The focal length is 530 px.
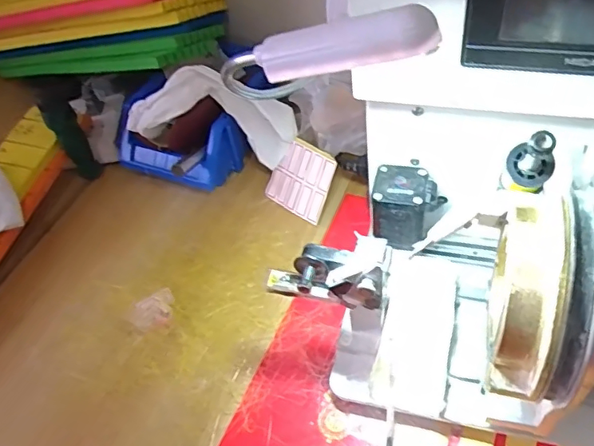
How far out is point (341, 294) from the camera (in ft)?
1.133

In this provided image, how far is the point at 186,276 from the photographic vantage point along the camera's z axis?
1.672 feet

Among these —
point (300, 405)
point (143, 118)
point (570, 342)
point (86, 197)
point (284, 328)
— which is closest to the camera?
point (570, 342)

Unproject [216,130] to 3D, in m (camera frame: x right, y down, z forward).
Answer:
(-0.080, -0.093, 0.543)

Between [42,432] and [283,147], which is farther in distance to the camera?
[283,147]

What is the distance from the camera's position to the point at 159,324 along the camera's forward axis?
1.575 ft

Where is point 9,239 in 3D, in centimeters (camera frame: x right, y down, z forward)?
(-28.7, 1.7, 54.8)

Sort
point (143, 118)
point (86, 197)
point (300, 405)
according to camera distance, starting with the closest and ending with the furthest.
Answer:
point (300, 405), point (143, 118), point (86, 197)

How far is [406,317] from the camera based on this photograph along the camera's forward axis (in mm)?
422

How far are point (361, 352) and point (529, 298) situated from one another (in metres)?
0.187

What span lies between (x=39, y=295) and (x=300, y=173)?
283 mm

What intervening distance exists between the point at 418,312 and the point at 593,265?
19.6cm

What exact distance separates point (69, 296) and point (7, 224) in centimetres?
9.6

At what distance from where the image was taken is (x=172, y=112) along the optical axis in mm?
521

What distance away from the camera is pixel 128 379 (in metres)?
0.453

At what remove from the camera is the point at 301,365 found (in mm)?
442

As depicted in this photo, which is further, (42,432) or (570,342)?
(42,432)

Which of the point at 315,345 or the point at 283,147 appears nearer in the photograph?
the point at 315,345

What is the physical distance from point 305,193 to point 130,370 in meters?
0.233

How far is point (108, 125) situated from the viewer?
2.140 ft

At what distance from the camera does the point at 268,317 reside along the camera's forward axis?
1.562 ft

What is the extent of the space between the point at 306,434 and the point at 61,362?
22.8cm

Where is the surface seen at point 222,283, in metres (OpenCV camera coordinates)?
(-0.070, 0.057, 0.504)
